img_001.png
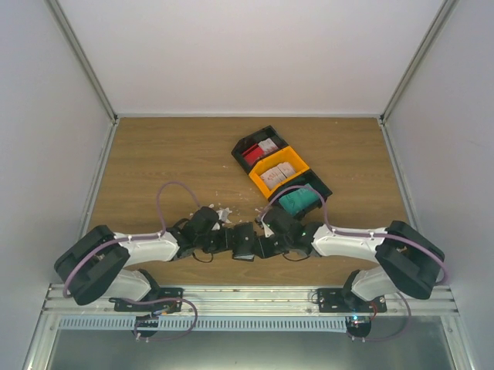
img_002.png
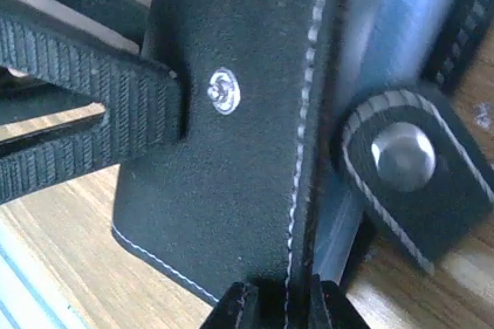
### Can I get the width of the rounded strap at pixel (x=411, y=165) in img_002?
The rounded strap at pixel (x=411, y=165) in img_002: about 24mm.

